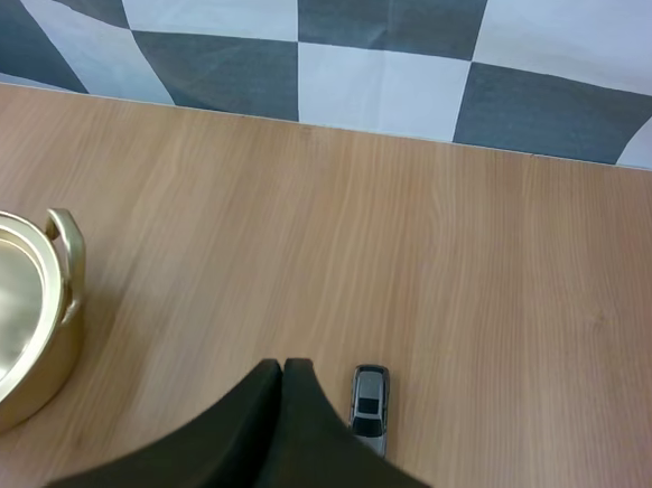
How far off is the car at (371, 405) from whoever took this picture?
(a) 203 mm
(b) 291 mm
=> (b)
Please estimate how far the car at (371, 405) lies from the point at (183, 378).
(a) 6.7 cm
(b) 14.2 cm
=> (b)
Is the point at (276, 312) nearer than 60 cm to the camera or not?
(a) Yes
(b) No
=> (a)
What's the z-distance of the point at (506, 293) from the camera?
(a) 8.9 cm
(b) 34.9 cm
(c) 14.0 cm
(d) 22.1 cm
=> (b)
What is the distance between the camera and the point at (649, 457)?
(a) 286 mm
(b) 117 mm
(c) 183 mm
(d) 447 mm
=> (a)
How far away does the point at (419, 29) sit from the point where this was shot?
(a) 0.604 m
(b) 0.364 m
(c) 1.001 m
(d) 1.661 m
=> (b)
